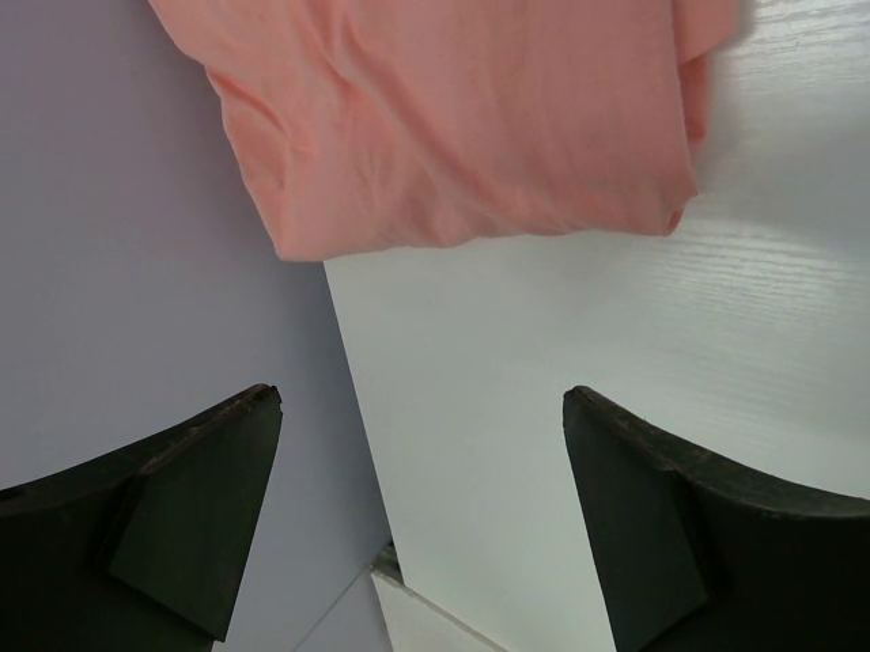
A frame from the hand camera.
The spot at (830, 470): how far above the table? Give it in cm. Its height is 0.0 cm.
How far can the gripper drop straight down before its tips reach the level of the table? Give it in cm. The drop is 11.1 cm.
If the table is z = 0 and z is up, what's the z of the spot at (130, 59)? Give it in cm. Its height is 6.3 cm.
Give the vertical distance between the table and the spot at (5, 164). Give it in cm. It's 13.2 cm up.
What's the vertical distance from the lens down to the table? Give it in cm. It's 19.9 cm up.
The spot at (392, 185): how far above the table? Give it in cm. It's 3.5 cm up.
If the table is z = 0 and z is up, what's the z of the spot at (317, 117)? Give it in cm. Its height is 3.3 cm.
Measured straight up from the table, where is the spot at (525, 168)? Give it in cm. Its height is 3.7 cm.
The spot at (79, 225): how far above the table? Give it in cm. Its height is 11.5 cm.
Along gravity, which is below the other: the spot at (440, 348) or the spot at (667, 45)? It's the spot at (440, 348).
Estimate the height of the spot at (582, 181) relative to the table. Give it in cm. Its height is 3.5 cm.
